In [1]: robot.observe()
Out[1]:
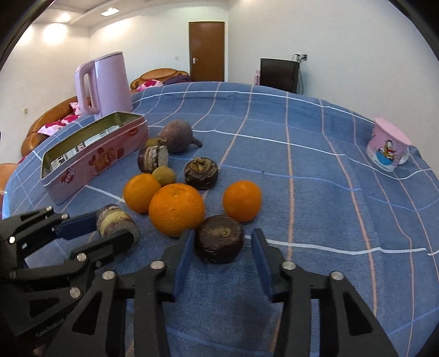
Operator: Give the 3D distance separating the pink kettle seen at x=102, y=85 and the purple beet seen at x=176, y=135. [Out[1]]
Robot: 36.7cm.
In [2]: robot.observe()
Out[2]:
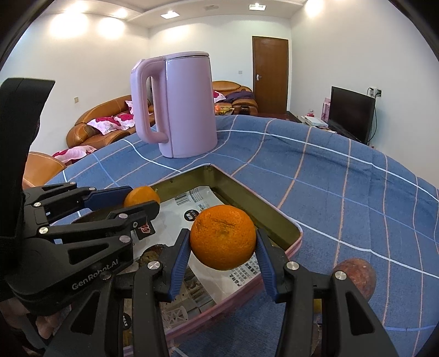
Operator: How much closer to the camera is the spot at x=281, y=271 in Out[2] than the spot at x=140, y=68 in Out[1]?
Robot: 284.4cm.
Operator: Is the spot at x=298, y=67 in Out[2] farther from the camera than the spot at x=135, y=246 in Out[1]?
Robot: Yes.
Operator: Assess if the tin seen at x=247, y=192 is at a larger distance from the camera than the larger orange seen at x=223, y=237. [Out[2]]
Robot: Yes.
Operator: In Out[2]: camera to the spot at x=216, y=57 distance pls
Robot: 307.3cm.
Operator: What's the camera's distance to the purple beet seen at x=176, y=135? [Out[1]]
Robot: 20.7cm.
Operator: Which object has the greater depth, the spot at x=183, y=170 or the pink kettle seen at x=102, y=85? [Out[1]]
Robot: The pink kettle seen at x=102, y=85.
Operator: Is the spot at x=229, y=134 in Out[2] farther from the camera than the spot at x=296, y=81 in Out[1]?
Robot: No.
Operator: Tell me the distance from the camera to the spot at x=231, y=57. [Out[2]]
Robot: 304.7cm.
